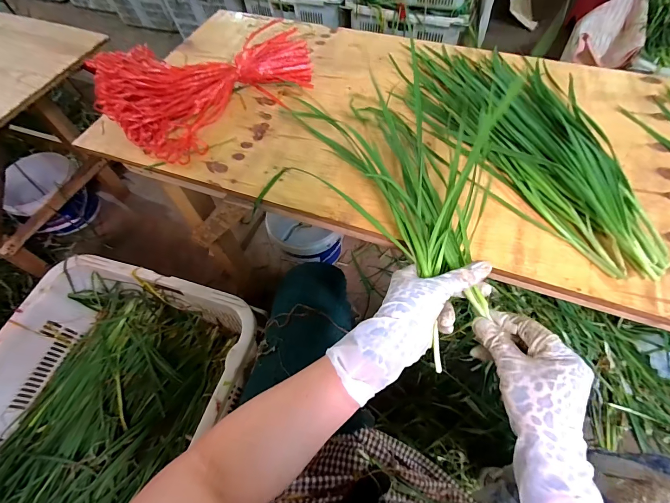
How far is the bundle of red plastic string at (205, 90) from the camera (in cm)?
55.7
